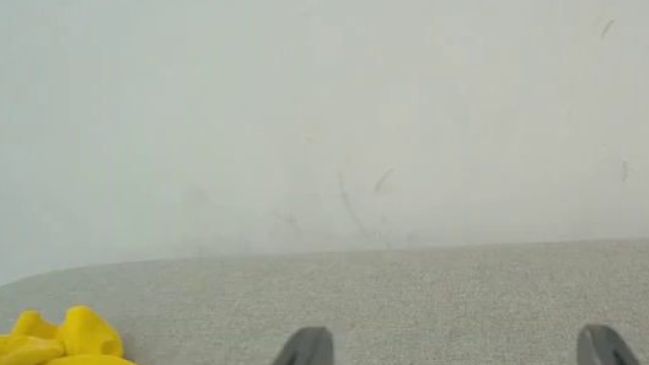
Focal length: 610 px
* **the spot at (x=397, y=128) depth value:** 568 millimetres
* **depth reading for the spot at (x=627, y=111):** 516 millimetres
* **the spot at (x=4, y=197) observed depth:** 684 millimetres
